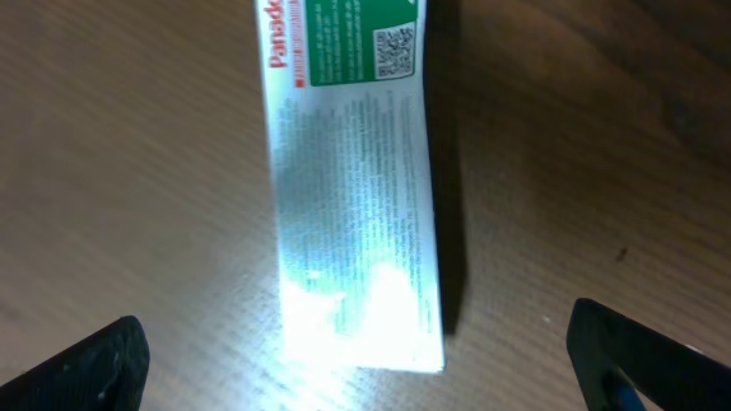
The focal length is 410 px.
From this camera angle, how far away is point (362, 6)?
109 mm

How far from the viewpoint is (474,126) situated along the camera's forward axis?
13.3cm

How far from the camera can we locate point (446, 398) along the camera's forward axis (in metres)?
0.152

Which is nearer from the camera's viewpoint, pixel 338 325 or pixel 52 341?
pixel 338 325

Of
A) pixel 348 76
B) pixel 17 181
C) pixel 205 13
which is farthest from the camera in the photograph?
pixel 17 181

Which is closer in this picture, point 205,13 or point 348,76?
point 348,76

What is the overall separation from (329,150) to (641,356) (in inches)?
3.30

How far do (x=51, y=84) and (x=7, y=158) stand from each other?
1.52 inches

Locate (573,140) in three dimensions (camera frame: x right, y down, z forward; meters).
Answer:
(0.064, -0.020, 0.130)

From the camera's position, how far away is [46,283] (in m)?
0.169

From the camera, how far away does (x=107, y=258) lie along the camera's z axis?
0.534 feet

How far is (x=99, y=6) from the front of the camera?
0.474ft

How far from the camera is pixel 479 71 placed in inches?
5.12

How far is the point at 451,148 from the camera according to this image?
13.5cm

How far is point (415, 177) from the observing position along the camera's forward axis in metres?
0.113

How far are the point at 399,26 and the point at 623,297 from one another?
110 millimetres

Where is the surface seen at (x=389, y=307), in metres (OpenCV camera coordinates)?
(0.007, 0.029, 0.120)

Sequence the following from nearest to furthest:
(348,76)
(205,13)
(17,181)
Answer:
(348,76)
(205,13)
(17,181)

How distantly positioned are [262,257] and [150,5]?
0.099 m

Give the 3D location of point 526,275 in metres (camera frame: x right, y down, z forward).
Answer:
(0.053, 0.023, 0.139)

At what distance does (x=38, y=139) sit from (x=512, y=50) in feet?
0.591

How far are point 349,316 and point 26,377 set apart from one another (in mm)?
77

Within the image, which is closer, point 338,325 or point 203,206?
point 338,325
